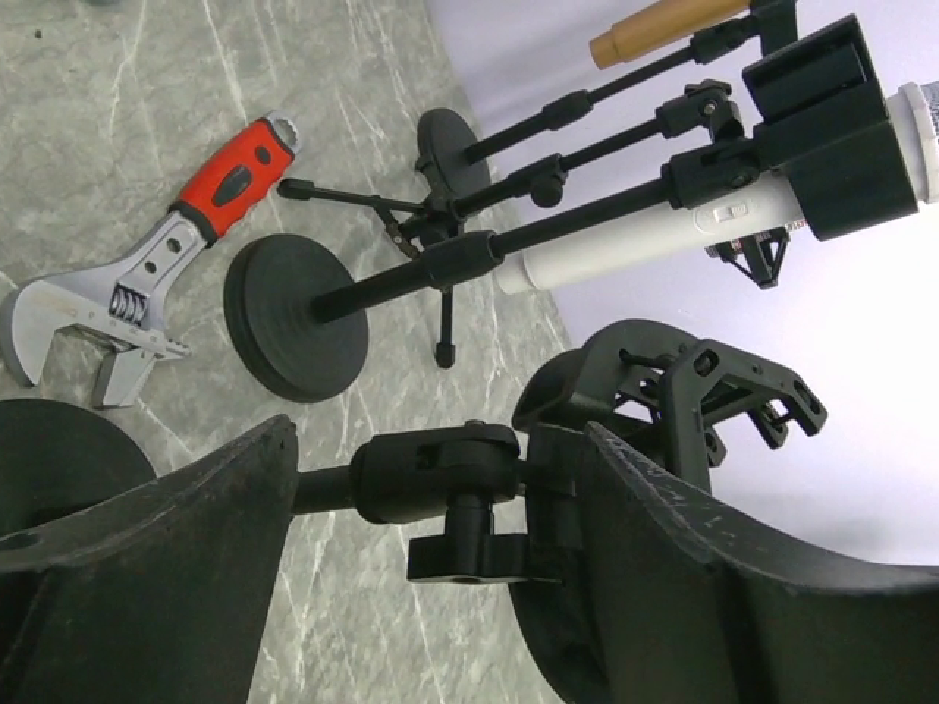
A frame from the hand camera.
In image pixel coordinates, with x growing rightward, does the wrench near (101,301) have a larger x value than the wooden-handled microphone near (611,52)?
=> no
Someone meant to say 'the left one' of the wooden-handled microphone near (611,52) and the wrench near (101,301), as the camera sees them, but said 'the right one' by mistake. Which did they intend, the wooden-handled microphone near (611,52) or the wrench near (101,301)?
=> the wrench
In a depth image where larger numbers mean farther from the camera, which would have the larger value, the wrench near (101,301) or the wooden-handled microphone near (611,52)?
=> the wooden-handled microphone
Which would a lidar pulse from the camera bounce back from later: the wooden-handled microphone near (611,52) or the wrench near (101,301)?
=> the wooden-handled microphone
